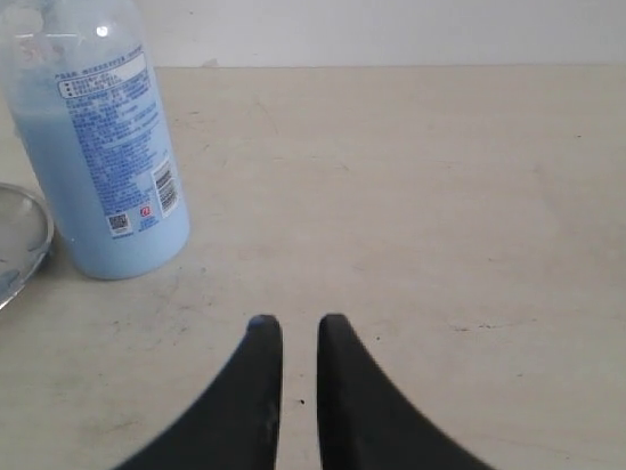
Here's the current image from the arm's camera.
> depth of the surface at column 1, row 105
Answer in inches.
24.7 inches from the camera.
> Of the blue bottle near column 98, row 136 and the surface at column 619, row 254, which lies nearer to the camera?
The blue bottle near column 98, row 136 sits closer.
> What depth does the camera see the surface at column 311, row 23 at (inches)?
Roughly 24.6 inches.
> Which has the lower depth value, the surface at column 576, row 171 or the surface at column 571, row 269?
The closer one is the surface at column 571, row 269.
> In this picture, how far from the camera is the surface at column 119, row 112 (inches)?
12.6 inches from the camera.
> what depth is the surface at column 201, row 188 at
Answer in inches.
Looks like 18.7 inches.
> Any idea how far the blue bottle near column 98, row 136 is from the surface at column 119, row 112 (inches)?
About 0.7 inches.
